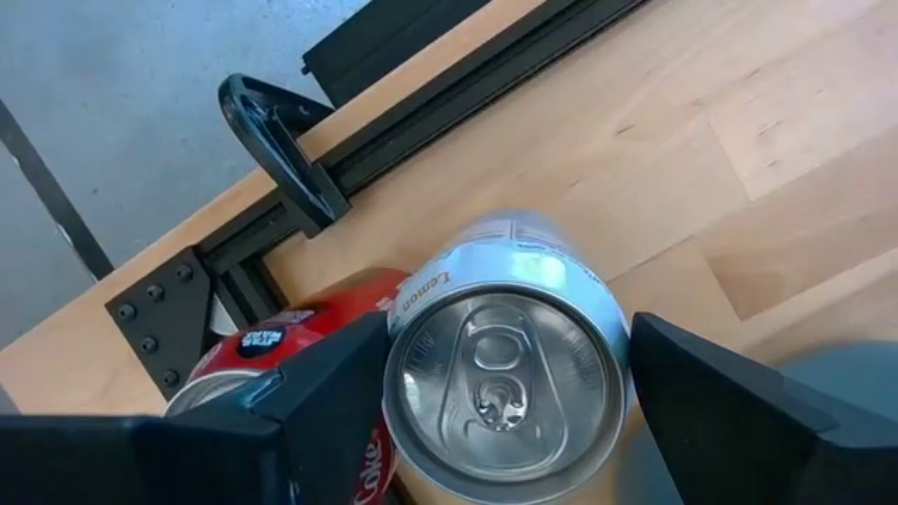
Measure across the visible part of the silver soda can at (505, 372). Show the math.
True span ≈ 6.0 cm
Edge pixels: (418, 271), (592, 473)
Apparent span = √((592 - 418)² + (473 - 271)²) = 267 px
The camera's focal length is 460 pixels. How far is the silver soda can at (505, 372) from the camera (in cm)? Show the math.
Depth = focal length · true span / apparent span = 460 · 6.0 / 267 = 10.3 cm
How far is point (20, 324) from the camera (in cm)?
136.3
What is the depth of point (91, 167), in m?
1.23
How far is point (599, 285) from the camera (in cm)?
10.7
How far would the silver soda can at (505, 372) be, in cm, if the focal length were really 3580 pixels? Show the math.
Depth = focal length · true span / apparent span = 3580 · 6.0 / 267 = 80.4 cm
